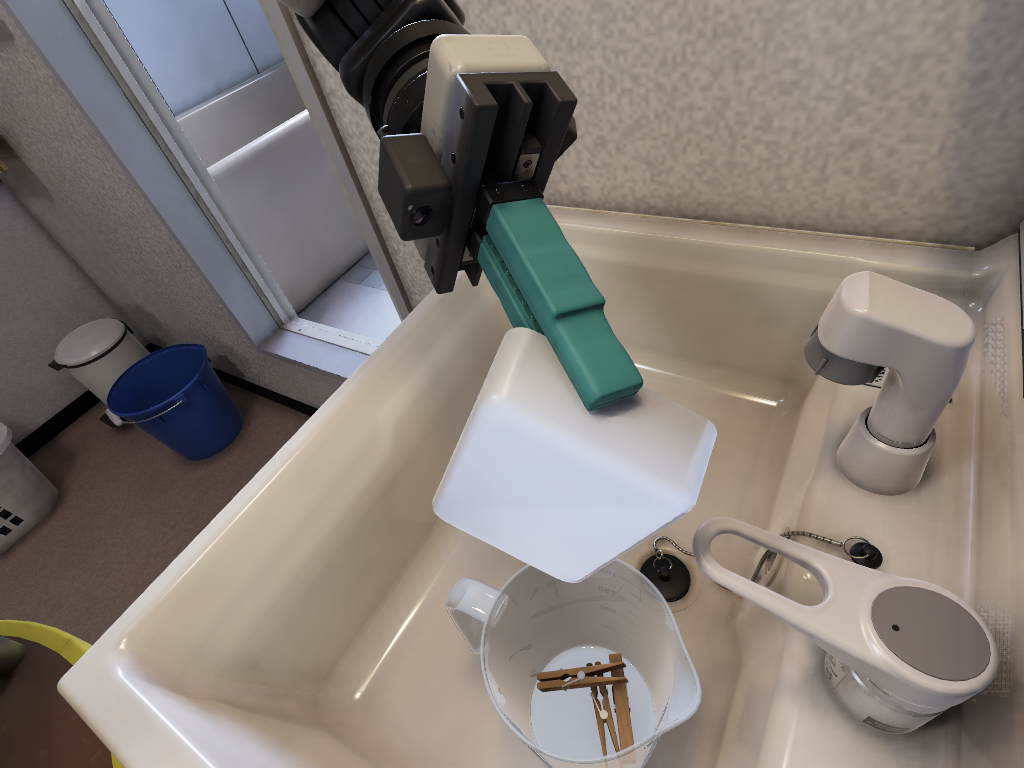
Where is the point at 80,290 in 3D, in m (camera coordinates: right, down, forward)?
(-1.464, -0.317, 1.795)

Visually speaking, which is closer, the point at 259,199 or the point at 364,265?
the point at 259,199

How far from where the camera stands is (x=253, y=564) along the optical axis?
1.304ft

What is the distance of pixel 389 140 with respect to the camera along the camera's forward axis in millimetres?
232

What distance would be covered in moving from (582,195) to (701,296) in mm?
176

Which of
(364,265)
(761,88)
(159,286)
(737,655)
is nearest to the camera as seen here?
(737,655)

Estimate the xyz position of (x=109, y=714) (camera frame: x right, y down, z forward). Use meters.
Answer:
(-0.240, 0.197, 0.316)

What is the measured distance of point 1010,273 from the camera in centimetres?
39.8

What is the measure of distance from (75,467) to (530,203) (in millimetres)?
2067

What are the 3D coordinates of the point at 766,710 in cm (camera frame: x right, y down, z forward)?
(14.5, 18.6, 30.1)

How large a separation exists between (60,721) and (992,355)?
801mm

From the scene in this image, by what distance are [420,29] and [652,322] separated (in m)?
0.43

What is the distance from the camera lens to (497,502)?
253mm

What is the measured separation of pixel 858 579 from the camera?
253mm

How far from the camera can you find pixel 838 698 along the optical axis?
11.18 inches

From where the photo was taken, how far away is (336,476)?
44.6cm

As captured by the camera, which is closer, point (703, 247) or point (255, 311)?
point (703, 247)

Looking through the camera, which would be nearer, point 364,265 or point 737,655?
point 737,655

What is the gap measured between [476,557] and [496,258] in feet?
1.20

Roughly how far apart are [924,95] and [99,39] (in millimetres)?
1300

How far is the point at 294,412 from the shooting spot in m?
1.68

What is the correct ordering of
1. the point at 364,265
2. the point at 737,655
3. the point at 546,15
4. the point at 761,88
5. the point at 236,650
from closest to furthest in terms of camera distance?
the point at 236,650, the point at 737,655, the point at 761,88, the point at 546,15, the point at 364,265

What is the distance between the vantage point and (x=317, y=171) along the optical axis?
164.6cm
